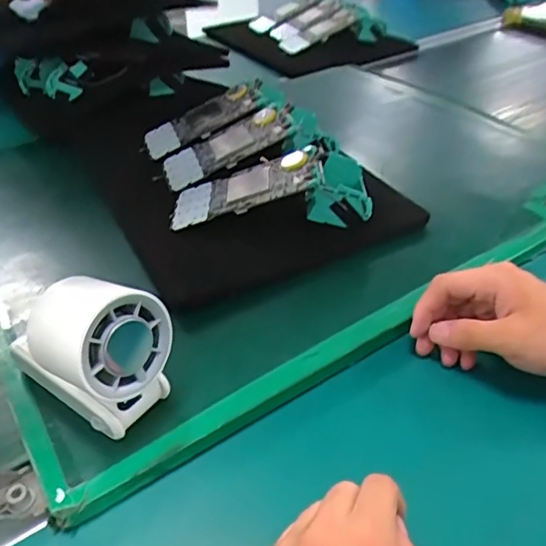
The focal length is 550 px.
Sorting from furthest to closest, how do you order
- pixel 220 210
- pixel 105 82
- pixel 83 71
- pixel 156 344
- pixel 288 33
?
pixel 288 33 → pixel 105 82 → pixel 83 71 → pixel 220 210 → pixel 156 344

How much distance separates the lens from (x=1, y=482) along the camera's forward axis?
0.321 m

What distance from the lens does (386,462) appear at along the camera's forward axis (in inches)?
14.34

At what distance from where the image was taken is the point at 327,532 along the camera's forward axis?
0.798ft

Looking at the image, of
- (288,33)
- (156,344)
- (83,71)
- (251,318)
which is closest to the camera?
(156,344)

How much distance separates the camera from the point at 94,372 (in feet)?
0.935

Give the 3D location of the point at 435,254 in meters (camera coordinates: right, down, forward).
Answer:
(0.142, -0.016, 0.484)

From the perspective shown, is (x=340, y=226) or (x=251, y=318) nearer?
(x=251, y=318)

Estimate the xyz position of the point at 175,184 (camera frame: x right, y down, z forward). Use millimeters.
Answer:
(-95, -86, 540)

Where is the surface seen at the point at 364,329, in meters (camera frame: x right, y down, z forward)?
(0.066, 0.041, 0.402)

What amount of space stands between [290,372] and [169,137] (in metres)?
0.333

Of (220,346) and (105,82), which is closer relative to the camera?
(220,346)

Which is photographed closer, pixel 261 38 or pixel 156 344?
pixel 156 344

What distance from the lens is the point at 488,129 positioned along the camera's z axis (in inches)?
26.09

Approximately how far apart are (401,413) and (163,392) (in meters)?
0.161

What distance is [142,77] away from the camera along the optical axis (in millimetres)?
720

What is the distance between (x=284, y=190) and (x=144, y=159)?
8.19 inches

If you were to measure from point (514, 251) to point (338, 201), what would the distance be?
165 mm

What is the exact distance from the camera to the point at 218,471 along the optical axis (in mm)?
340

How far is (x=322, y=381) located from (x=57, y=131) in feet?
1.633

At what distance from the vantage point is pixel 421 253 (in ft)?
1.597

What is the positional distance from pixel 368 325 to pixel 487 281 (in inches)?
3.46

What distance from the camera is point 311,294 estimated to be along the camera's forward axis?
0.452 meters
